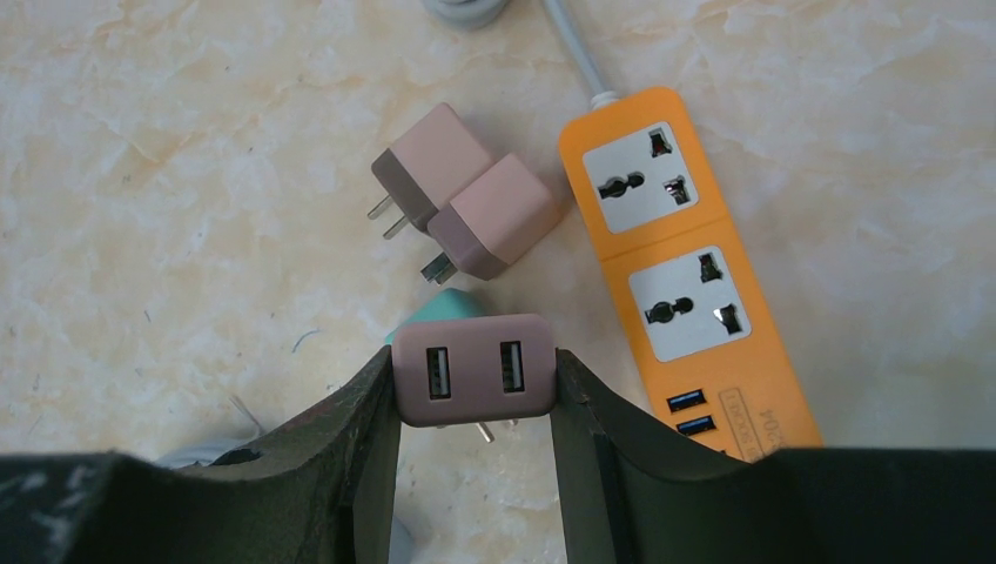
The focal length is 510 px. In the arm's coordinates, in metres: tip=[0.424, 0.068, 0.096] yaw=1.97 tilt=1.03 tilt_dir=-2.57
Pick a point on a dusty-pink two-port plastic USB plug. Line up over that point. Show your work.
Dusty-pink two-port plastic USB plug: pixel (473, 398)
Spot straight below the gripper: (484, 355)
Error right in the picture ~ 0.005 m, ignoring height (the point only appears left of the landing spot because of the viewpoint)
Error up in the picture ~ -0.010 m
Picture right, in the arm's axes = (cos(yaw), sin(yaw)) = (cos(1.97), sin(1.97)) = (-0.389, 0.921)
Picture up, in the arm's axes = (-sin(yaw), cos(yaw)) = (-0.921, -0.389)
Move = error right * picture right + error up * picture up = 0.005 * (-0.389, 0.921) + (-0.010) * (-0.921, -0.389) = (0.007, 0.008) m
New position = tip + move = (0.424, 0.068) + (0.007, 0.008) = (0.431, 0.076) m
Length of the move = sqrt(0.007**2 + 0.008**2) = 0.011 m
Already lined up (within 0.02 m)? 0.011 < 0.02, so yes
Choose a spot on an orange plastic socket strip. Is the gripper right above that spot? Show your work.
Orange plastic socket strip: pixel (674, 276)
Spot straight below the gripper: (484, 355)
Error right in the picture ~ 0.056 m
Error up in the picture ~ 0.028 m
Picture right, in the arm's axes = (cos(yaw), sin(yaw)) = (cos(1.97), sin(1.97)) = (-0.389, 0.921)
Picture up, in the arm's axes = (-sin(yaw), cos(yaw)) = (-0.921, -0.389)
Move = error right * picture right + error up * picture up = 0.056 * (-0.389, 0.921) + 0.028 * (-0.921, -0.389) = (-0.048, 0.041) m
New position = tip + move = (0.424, 0.068) + (-0.048, 0.041) = (0.376, 0.109) m
Length of the move = sqrt((-0.048)**2 + 0.041**2) = 0.063 m
Lined up (within 0.02 m)? 0.063 >= 0.02, so no
